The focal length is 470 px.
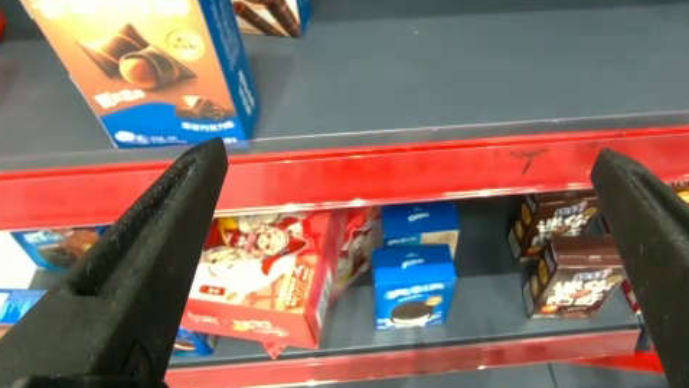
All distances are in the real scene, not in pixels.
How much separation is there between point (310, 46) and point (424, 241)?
0.305 meters

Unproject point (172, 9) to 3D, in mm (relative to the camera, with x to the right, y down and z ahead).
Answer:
(-83, -89, 231)

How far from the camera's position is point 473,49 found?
1.184ft

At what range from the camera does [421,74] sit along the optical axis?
347 mm

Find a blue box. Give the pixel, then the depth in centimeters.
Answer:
(127, 28), 24.1 centimeters

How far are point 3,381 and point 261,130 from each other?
0.257 meters

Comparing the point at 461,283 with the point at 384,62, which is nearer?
the point at 384,62

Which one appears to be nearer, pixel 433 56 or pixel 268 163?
pixel 268 163

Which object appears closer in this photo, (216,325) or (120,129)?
(120,129)

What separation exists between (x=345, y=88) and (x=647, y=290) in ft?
0.879

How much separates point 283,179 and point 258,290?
0.176 m

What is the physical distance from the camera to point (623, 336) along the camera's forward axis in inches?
25.22

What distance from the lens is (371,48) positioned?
368 millimetres

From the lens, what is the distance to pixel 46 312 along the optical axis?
3.14 inches

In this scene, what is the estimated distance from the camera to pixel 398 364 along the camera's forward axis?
2.108ft

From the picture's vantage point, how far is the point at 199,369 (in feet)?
2.097

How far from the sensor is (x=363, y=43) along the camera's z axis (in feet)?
1.216

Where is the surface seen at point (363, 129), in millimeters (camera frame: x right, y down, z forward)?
(14, -43, 316)
